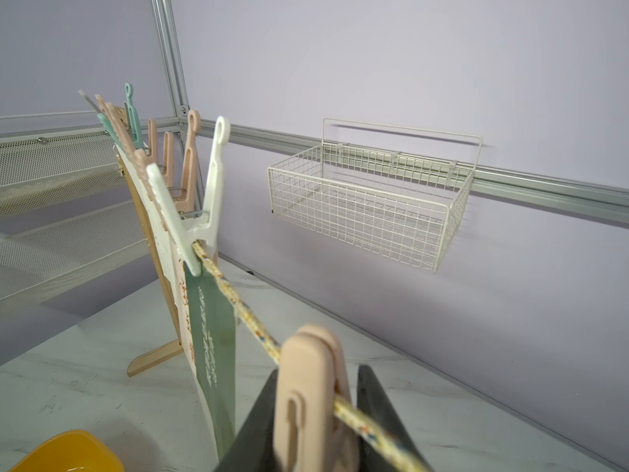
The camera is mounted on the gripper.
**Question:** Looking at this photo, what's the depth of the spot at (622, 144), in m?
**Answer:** 0.295 metres

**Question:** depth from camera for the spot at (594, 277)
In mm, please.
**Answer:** 359 millimetres

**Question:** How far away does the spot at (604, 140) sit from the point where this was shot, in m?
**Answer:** 0.302 metres

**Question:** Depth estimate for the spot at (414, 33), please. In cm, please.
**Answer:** 36.8 centimetres

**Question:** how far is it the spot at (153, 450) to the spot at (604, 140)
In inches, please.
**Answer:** 29.5 inches

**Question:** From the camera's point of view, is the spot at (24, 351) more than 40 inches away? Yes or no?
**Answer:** no

